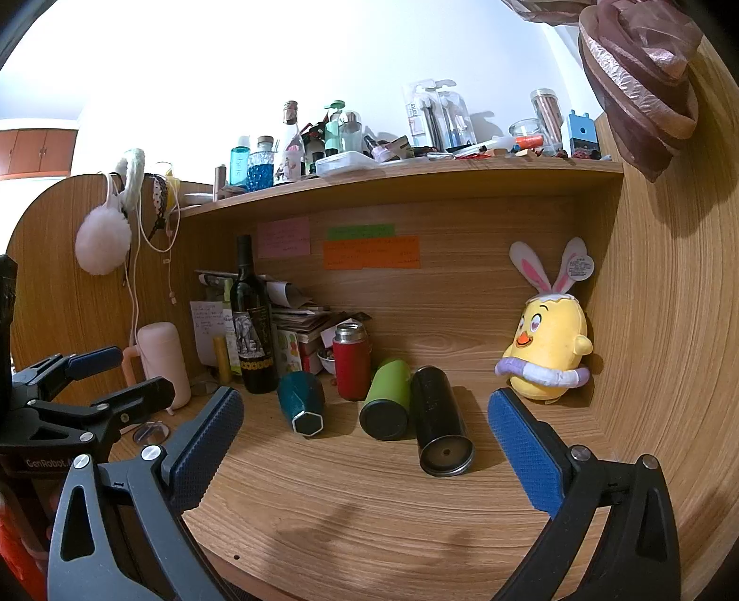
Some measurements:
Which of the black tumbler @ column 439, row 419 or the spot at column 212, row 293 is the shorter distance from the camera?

black tumbler @ column 439, row 419

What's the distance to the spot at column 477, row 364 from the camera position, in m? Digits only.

0.556

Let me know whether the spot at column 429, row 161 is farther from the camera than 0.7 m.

No.

